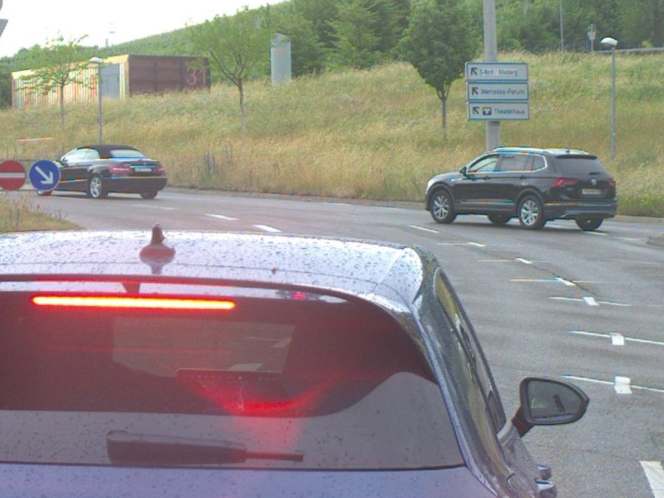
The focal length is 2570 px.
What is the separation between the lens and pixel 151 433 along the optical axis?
15.9ft

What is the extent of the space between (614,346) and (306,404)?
20.1m

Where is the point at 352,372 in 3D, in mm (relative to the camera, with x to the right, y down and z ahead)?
(38, 236, 4944)

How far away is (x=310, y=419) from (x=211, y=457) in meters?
0.20

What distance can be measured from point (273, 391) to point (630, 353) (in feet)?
62.8

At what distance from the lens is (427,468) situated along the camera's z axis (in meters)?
4.67

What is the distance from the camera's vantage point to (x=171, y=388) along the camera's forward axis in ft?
15.7

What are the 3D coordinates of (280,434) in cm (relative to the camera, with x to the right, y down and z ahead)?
(-10, 37, 511)

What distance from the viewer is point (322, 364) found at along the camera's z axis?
496 centimetres

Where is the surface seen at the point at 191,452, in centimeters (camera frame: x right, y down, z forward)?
(-26, 38, 483)

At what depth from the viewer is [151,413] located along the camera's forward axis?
4.91m

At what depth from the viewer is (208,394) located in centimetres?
486

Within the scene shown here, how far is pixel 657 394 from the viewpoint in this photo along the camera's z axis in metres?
19.9

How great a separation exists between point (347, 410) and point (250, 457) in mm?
203

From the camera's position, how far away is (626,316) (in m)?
28.4

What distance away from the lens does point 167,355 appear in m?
4.97

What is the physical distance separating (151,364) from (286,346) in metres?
0.27
